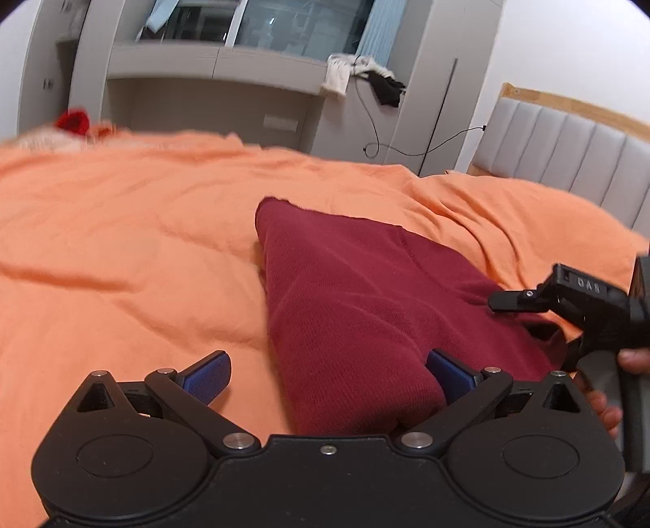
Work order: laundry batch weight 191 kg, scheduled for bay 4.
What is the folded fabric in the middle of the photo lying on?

It is lying on a bed covered with orange bedding.

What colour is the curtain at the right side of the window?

The curtain is light blue.

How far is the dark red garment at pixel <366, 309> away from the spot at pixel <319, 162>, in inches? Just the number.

22.0

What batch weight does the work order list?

191 kg

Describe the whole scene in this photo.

A folded maroon cloth item lies on orange bedding, with black gripper parts in the foreground and a hand at the right edge. Behind it are a padded headboard, grey cabinetry and a window, with a cable running across the furniture.

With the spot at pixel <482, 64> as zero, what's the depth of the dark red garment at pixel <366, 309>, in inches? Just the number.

-53.0

